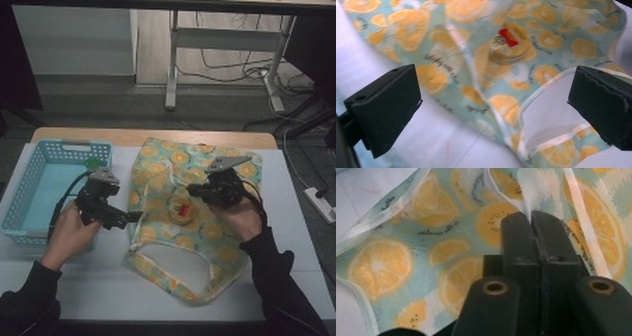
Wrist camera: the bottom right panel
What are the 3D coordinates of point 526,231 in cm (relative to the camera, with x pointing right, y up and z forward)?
(1.3, 0.7, 9.8)

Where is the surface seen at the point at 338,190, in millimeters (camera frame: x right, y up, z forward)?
(-131, 56, 281)

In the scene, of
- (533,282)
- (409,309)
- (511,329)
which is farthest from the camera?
(409,309)

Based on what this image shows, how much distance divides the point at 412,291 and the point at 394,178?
0.115 metres

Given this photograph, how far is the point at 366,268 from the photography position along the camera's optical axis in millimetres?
233

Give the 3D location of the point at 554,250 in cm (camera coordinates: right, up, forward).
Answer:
(1.9, 0.1, 8.5)

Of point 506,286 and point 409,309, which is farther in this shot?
point 409,309

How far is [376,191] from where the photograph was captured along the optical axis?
0.909 ft

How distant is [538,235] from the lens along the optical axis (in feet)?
0.306

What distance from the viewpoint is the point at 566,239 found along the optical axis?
9.0 cm

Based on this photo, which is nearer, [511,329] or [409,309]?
[511,329]

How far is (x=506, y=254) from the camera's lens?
85mm

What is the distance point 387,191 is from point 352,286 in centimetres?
9.2

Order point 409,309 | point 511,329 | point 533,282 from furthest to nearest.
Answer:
point 409,309 → point 533,282 → point 511,329

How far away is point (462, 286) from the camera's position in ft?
0.724

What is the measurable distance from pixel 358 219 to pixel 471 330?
0.231 meters

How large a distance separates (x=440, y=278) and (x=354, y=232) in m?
0.075

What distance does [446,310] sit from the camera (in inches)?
8.47

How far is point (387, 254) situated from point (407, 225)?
0.026 metres

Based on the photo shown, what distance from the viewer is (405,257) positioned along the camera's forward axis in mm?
236

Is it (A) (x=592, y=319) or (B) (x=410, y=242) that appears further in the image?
(B) (x=410, y=242)

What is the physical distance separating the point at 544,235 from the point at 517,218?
2.4 cm

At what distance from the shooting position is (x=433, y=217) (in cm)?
22.5
